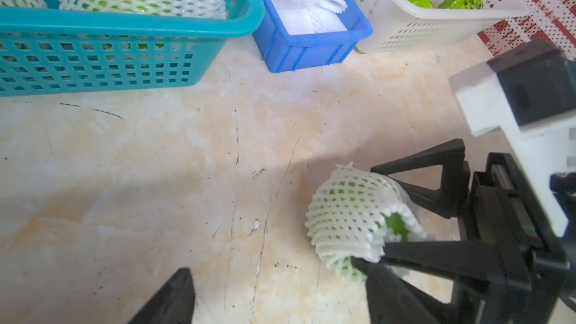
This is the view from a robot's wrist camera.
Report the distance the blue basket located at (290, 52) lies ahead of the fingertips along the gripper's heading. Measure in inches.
9.0 inches
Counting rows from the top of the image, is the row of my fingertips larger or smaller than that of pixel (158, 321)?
Smaller
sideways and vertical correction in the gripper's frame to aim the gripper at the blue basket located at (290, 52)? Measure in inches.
Right 0.4 inches / up 1.3 inches
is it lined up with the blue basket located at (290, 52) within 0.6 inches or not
Nope
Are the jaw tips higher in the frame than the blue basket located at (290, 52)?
Nope
